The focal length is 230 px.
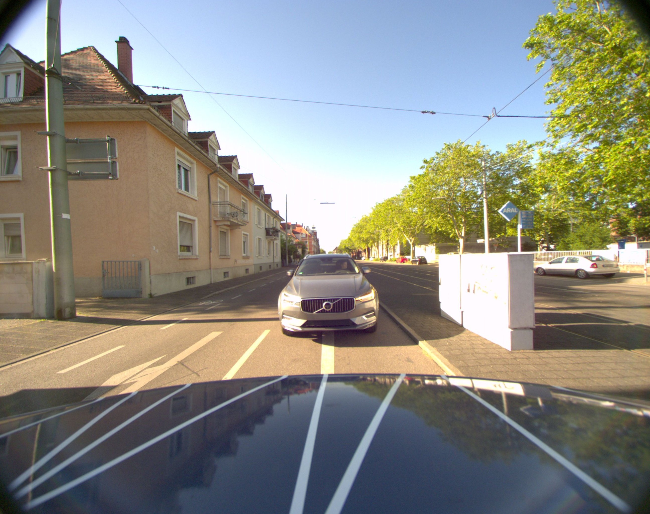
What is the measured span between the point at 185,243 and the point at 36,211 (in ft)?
17.3

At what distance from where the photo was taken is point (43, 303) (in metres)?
5.81

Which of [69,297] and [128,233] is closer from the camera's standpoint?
[69,297]

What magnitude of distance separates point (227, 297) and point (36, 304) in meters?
5.50

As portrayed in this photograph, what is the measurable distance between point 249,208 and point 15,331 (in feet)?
55.8

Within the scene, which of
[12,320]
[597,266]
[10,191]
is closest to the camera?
[12,320]

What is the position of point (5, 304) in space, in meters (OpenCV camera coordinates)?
(-8.17, 1.14, 5.81)

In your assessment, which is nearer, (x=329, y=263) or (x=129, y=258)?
(x=329, y=263)

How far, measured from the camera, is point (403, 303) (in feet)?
24.6

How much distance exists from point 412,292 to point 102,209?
13.1m

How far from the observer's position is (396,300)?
796cm

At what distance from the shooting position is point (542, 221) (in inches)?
1585

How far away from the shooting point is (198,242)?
12.8m

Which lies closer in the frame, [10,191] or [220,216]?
[10,191]

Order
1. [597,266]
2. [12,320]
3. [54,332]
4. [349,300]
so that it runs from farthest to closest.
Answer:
[597,266]
[12,320]
[54,332]
[349,300]

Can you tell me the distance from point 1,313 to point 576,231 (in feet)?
118

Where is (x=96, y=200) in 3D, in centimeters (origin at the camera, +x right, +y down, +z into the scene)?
(-924, -239, 920)

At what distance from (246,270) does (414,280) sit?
565 inches

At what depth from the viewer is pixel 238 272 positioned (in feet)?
60.0

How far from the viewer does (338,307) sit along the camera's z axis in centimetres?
381

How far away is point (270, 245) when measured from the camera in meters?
29.1

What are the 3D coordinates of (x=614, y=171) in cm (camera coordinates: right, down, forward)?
(1462, -448, 1158)

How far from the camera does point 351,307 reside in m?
3.81
